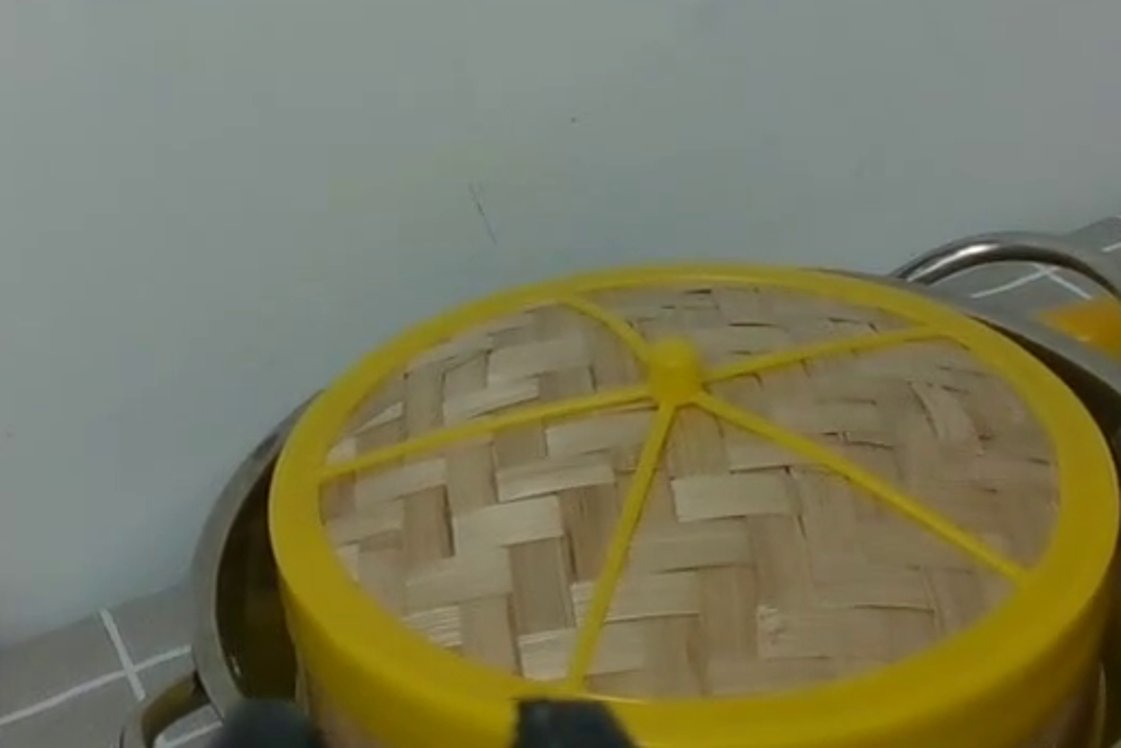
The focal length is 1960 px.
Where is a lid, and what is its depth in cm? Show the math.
Position in the image: (830, 620)
Endpoints: (274, 479), (1098, 594)
Size in the image = √((1098 - 274)² + (594 - 479)²) = 832 px
Actual size ≈ 21.1 cm
Depth = focal length × actual size / size in the image = 1960 × 21.1 / 832 = 49.7 cm
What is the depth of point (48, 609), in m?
0.665
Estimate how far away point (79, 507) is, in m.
0.654
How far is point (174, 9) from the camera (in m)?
0.598
